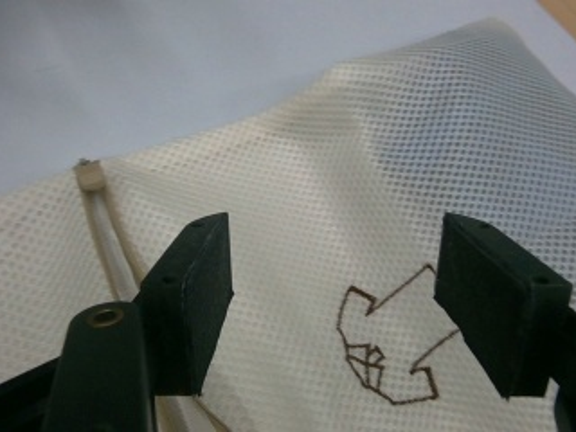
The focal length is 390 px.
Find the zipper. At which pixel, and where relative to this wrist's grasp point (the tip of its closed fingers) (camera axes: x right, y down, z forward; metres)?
(105, 224), offset (-0.097, -0.003, 0.072)

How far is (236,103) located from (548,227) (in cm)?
17.8

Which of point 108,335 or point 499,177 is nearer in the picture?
point 108,335

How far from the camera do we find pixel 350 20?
274 mm

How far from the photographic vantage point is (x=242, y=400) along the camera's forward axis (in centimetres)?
16.1

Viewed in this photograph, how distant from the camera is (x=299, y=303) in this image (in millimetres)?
181

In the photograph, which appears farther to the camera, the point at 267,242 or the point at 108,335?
the point at 267,242

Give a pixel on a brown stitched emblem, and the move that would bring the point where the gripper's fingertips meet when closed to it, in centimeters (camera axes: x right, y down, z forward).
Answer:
(380, 351), offset (3.0, 5.6, 6.5)

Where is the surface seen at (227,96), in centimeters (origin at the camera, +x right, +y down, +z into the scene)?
(-3.5, -7.0, 22.9)

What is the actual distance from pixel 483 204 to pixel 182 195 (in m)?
0.151

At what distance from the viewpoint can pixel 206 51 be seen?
241 mm

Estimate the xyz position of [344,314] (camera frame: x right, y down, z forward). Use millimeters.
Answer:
(27, 46, 182)

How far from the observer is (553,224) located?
0.620 feet

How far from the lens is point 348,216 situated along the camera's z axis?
19.8 cm

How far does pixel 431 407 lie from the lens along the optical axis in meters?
0.170

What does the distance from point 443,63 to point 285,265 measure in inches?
5.46

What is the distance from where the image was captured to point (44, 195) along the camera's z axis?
187 mm

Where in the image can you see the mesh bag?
(423, 135)

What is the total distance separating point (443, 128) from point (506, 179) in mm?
41

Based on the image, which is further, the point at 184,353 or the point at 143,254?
the point at 143,254
